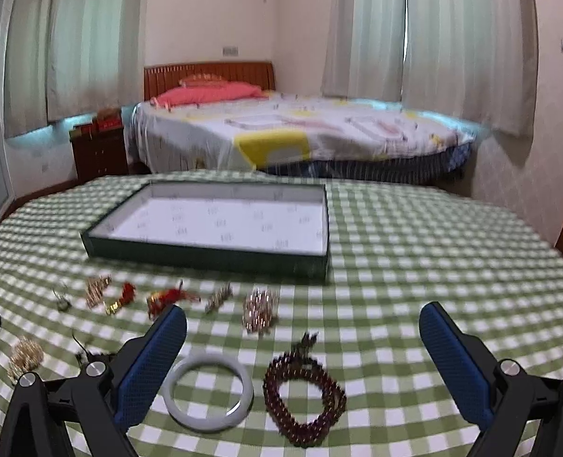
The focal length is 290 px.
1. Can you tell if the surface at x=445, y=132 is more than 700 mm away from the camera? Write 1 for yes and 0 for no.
1
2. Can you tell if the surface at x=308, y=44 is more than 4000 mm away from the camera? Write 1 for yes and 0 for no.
0
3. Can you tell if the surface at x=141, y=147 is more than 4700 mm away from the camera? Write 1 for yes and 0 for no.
0
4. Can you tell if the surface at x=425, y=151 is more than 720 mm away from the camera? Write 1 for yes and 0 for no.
1
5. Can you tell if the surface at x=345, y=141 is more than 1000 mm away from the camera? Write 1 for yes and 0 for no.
0
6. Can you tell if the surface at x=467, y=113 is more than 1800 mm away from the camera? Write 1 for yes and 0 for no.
0
